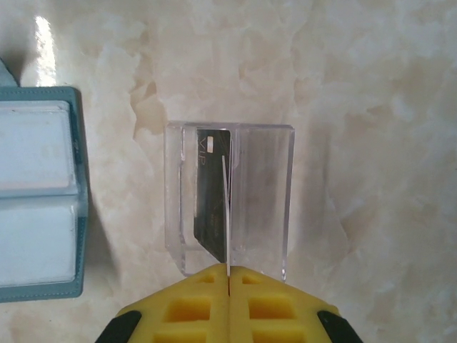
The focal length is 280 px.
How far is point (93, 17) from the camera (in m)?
0.202
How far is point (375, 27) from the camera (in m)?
0.217
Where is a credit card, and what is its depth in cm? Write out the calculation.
Pixel: (213, 142)
Opposite edges: (209, 252), (214, 129)
Span in the image = √((214 - 209)² + (252 - 129)²) = 123 px
Actual span ≈ 8.7 cm
Depth = focal length · actual span / span in the image = 280 · 8.7 / 123 = 19.8 cm
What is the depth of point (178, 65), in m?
0.212
